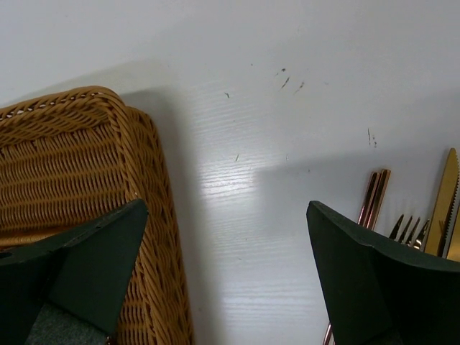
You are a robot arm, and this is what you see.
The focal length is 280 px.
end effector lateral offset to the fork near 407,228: Right: 14.4 centimetres
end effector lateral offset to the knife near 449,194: Right: 17.1 centimetres
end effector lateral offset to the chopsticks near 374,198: Right: 12.0 centimetres
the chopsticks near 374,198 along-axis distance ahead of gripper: 5.2 centimetres
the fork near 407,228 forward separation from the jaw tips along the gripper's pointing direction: 2.9 centimetres
